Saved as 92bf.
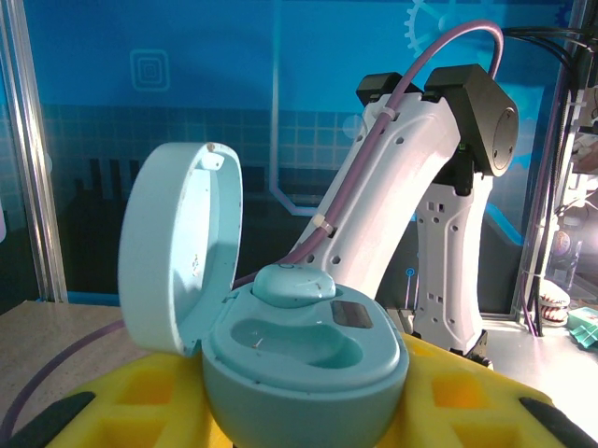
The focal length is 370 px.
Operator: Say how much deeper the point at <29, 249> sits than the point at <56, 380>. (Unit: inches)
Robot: 9.1 inches.
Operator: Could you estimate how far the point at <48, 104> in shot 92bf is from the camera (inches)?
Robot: 28.6 inches.
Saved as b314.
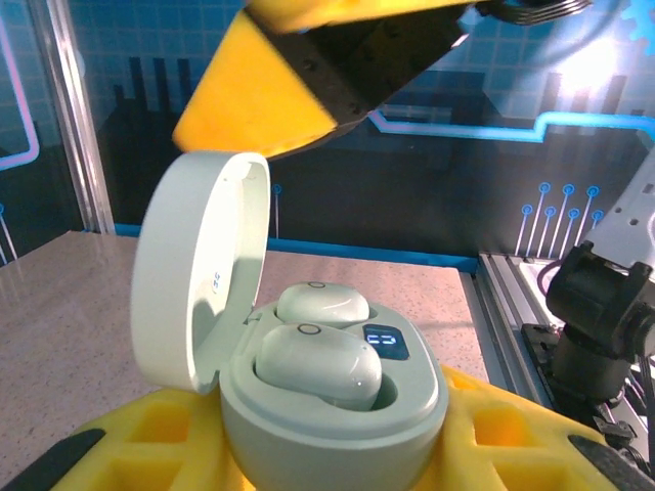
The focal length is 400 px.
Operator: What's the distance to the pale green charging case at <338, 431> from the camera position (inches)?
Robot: 2.1 inches.
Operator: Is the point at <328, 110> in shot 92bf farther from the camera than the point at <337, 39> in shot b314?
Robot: Yes.
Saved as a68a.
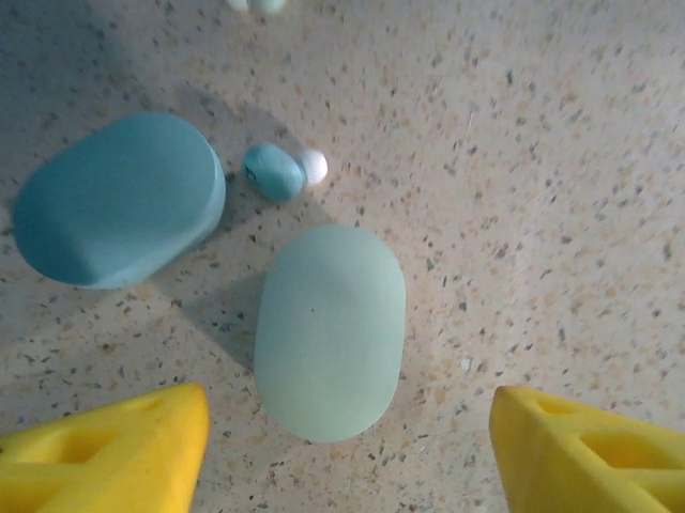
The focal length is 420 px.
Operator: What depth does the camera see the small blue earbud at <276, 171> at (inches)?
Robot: 5.1 inches.
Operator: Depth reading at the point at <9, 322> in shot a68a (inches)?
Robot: 5.2 inches.
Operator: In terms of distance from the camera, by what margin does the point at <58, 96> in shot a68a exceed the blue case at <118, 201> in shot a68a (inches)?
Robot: 1.3 inches.
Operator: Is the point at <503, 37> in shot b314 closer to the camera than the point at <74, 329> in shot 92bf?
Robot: Yes.
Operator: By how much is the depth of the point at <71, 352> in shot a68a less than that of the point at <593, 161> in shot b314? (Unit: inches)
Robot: 19.1 inches.
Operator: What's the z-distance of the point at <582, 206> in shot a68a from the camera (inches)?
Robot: 5.9 inches.
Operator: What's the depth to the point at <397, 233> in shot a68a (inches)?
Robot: 5.7 inches.
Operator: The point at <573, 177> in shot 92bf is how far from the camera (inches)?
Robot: 26.1 inches.
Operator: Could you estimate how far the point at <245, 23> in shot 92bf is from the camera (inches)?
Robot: 26.2 inches.
